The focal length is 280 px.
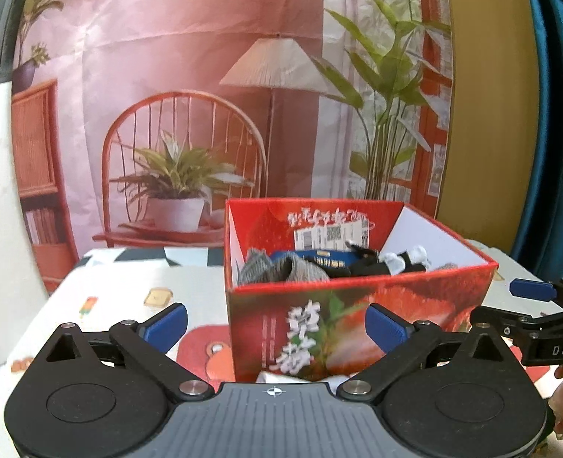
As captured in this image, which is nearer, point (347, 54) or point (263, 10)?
point (263, 10)

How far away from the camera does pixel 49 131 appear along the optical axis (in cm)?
53.3

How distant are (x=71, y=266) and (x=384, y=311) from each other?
2.861ft

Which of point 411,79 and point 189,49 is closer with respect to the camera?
point 189,49

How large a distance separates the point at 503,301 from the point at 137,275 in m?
0.686

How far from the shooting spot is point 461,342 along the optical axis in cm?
7.7

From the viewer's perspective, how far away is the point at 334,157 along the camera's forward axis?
0.678m

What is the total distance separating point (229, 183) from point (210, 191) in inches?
2.03

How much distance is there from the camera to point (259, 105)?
23.62 inches

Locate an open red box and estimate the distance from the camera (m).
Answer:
(354, 309), 0.225 m

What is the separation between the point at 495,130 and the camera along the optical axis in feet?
1.978

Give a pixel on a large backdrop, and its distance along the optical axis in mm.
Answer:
(206,101), 581 mm

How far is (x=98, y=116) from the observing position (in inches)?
21.67

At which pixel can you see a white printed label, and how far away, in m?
[332, 236], 0.458 m

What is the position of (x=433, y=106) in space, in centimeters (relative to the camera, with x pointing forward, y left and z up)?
(64.0, -42.9, 34.7)

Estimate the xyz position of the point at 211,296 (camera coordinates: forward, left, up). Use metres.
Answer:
(0.397, 0.106, -0.101)

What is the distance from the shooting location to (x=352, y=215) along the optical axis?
17.80 inches

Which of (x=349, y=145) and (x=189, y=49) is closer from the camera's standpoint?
(x=189, y=49)

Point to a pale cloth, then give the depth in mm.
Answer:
(106, 283), 402 mm

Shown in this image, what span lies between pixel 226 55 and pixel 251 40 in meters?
0.067

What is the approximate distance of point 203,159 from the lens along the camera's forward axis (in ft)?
2.079
